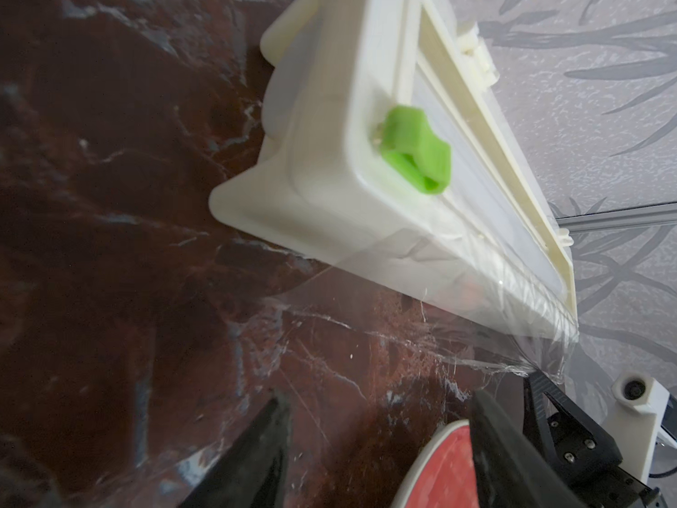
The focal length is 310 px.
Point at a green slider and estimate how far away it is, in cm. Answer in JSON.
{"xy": [416, 152], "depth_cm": 6.6}
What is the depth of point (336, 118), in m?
0.067
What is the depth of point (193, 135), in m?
0.112
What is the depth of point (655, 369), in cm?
63.4
